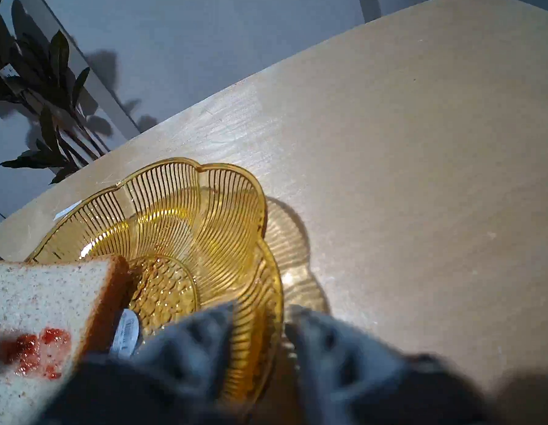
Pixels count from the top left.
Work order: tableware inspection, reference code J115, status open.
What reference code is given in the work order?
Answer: Reference code J115.
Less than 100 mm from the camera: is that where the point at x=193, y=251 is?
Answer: No
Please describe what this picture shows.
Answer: A translucent amber scalloped dish stands on a light wooden table beside a slice of bread with a red smear, with dark gripper fingers blurred in the foreground and a dark-leaved plant in the background.
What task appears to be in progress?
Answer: A slice of bread appears to be being placed in or taken from a dish.
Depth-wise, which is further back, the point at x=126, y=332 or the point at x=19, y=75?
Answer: The point at x=19, y=75, I'd say.
